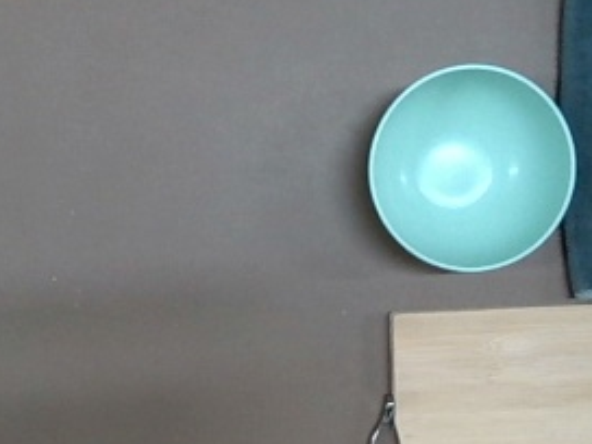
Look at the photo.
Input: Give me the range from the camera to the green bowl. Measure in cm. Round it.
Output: 58 centimeters.
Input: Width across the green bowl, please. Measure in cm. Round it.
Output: 13 centimeters.
